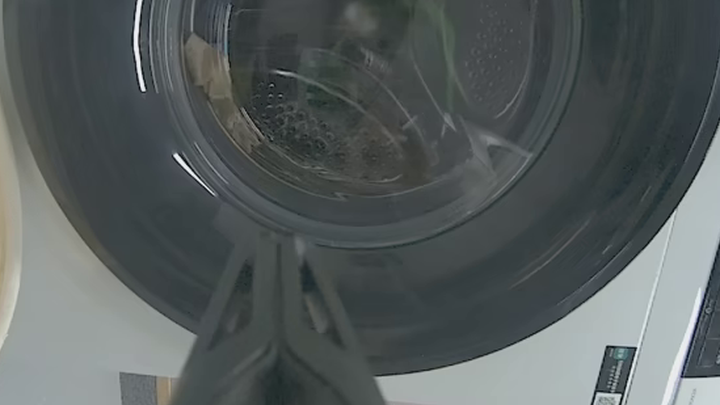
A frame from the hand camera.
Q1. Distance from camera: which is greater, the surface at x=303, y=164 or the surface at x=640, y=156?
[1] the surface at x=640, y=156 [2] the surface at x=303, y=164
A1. [2]

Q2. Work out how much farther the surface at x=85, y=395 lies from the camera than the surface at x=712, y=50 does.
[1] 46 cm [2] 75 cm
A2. [2]

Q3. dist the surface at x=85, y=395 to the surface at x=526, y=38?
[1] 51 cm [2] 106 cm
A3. [2]

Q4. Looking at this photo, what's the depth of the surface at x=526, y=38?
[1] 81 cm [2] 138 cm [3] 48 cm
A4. [3]

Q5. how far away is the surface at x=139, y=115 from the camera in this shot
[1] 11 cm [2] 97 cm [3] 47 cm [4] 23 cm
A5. [3]

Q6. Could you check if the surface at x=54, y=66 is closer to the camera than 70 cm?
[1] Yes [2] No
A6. [1]

